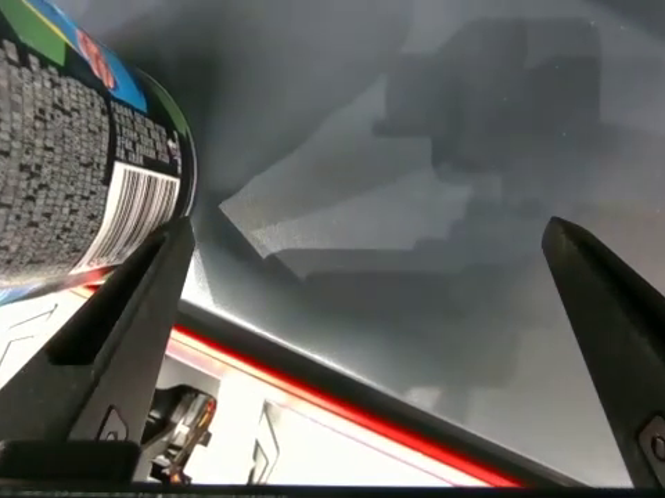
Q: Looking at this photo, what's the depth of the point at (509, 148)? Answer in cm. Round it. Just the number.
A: 15
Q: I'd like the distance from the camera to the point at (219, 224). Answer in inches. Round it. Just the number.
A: 6
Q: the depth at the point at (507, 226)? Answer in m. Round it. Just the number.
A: 0.15
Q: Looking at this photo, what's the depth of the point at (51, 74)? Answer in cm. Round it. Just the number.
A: 8
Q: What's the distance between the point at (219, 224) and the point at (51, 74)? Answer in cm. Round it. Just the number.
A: 7
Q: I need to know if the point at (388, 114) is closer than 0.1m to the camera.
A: no
